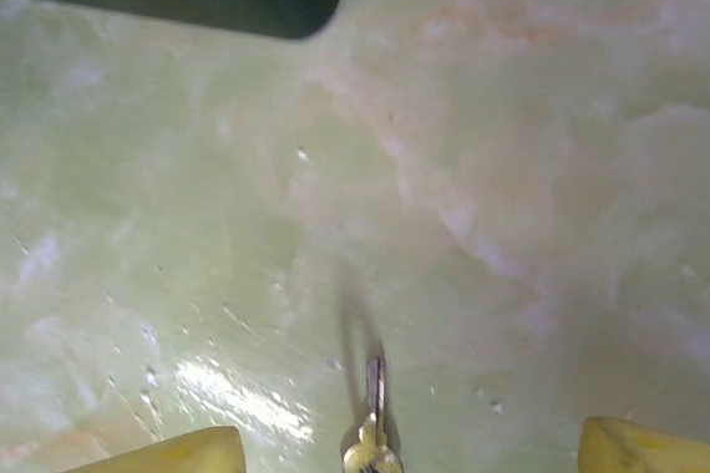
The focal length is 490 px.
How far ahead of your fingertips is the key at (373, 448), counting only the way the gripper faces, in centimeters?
approx. 2.0 centimeters
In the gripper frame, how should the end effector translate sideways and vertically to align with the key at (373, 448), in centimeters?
left by 0.9 centimeters / down by 2.2 centimeters
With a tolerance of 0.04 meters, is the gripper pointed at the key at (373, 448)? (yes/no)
yes
